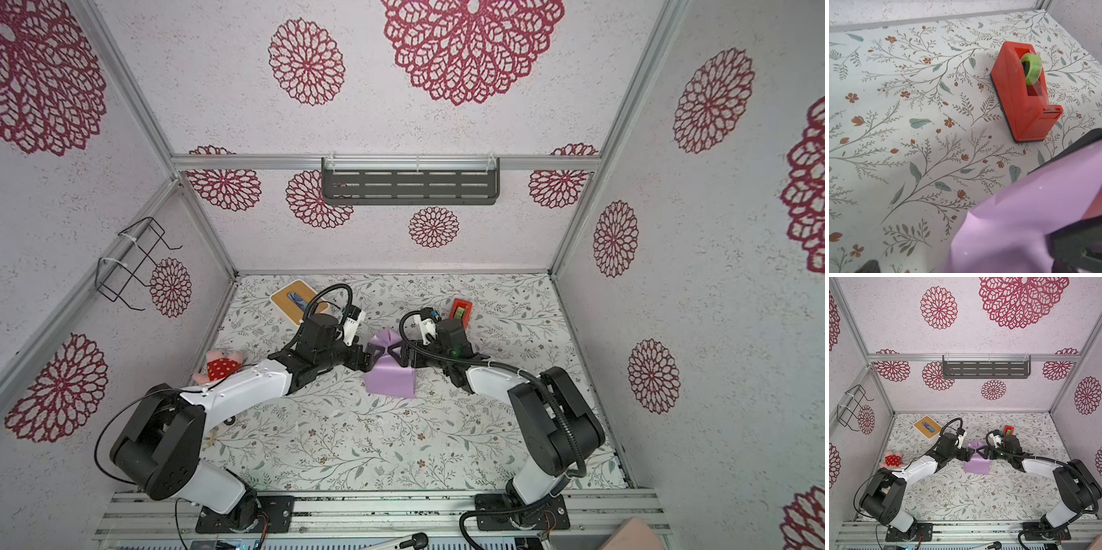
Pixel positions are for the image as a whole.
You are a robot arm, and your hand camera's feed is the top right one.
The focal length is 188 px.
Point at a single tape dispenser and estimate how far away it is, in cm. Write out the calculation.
Location: (1026, 107)
Edges: (1007, 41), (1044, 139)
Span in pixels = √((1044 - 1007)² + (139 - 41)²) = 105 px
Actual span ≈ 16.4 cm
Depth = focal length × actual span / span in pixels = 188 × 16.4 / 105 = 29.4 cm
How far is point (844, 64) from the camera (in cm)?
28.3
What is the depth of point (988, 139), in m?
0.29
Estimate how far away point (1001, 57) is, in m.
0.32
